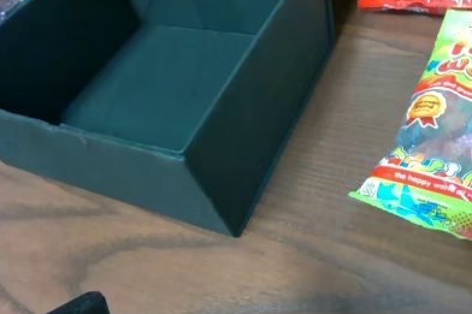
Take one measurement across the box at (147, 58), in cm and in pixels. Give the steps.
Actual size ≈ 21.1 cm
Edge pixels: (12, 15), (302, 108)
Size in pixels = √((302 - 12)² + (108 - 15)²) = 305 px
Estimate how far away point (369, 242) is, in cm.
21.5
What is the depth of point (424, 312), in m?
0.19
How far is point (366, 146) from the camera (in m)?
0.25
